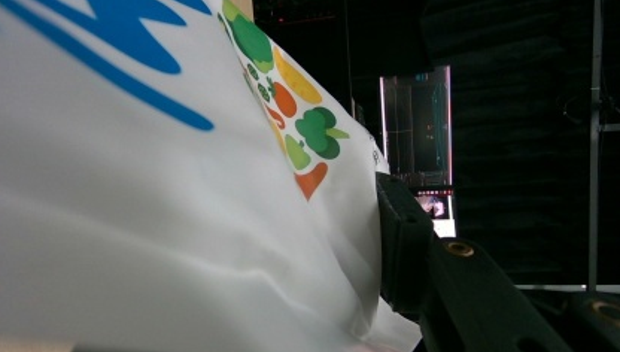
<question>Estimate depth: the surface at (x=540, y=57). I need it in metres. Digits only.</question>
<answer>2.02</answer>
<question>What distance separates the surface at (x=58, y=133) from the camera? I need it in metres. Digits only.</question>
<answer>0.06</answer>
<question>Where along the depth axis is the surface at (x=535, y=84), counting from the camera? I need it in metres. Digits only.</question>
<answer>2.08</answer>
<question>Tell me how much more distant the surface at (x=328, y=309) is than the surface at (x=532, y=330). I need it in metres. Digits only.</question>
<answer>0.03</answer>
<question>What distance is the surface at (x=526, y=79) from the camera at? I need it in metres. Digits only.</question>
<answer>2.08</answer>
